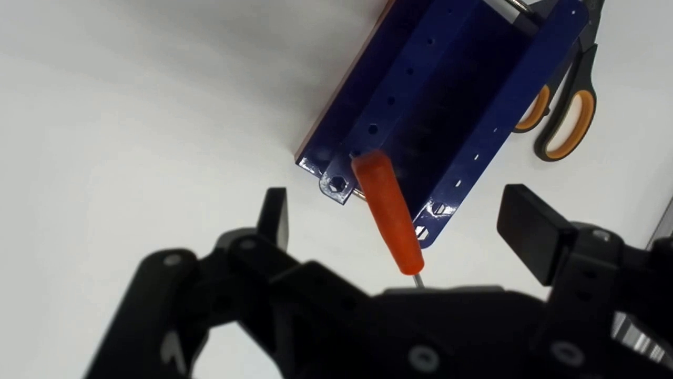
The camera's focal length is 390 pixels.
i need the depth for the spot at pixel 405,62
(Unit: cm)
approximately 28.6 cm
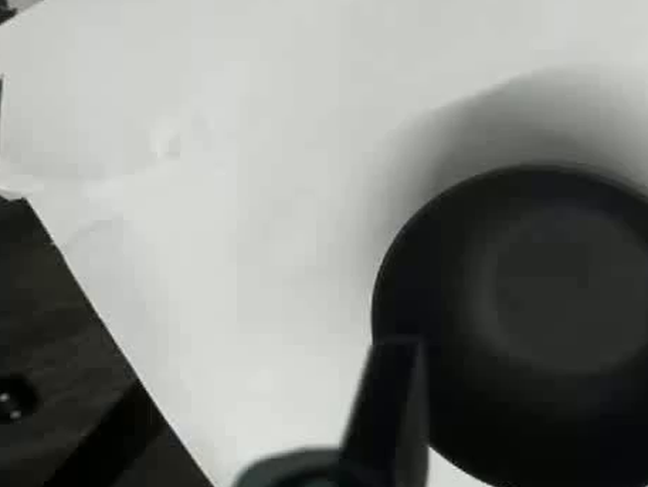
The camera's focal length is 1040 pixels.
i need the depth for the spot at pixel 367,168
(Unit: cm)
approximately 58.0 cm
